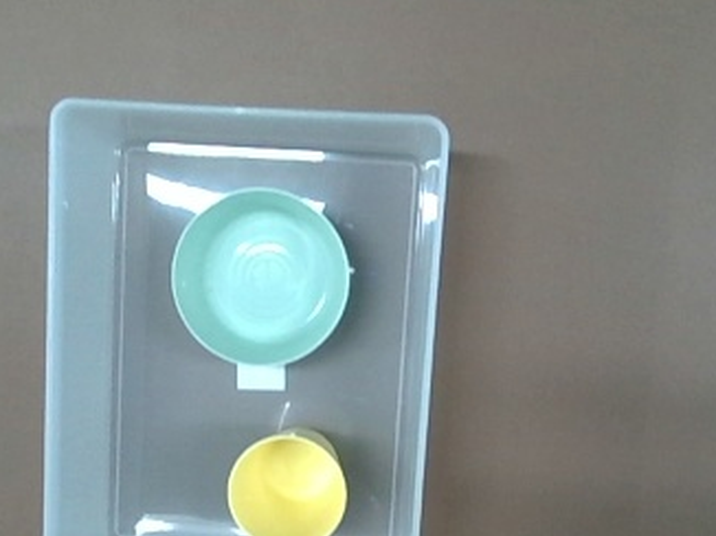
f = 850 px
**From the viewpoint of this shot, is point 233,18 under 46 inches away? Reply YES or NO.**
YES

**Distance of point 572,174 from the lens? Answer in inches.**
24.2

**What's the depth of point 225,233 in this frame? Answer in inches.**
24.5

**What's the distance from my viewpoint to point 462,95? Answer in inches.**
24.3

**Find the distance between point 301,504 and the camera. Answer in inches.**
22.2

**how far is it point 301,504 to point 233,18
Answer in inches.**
13.5

